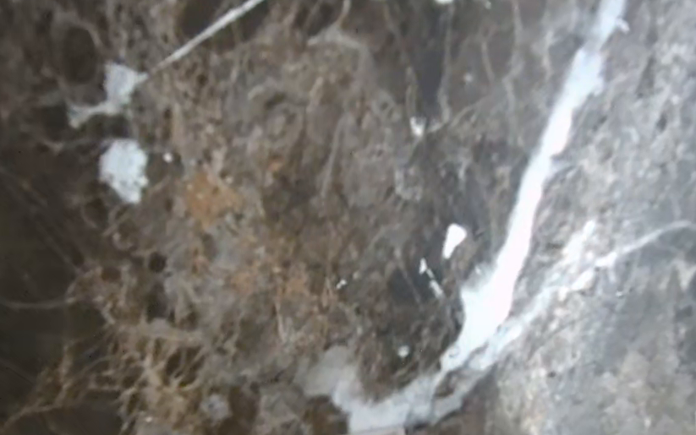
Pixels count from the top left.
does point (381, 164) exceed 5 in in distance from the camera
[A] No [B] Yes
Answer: [A] No
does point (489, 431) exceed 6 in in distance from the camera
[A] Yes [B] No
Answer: [B] No
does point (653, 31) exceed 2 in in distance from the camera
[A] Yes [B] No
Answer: [A] Yes
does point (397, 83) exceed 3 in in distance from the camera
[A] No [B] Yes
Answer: [B] Yes
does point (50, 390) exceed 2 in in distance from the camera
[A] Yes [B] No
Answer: [A] Yes
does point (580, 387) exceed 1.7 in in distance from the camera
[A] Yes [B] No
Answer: [A] Yes
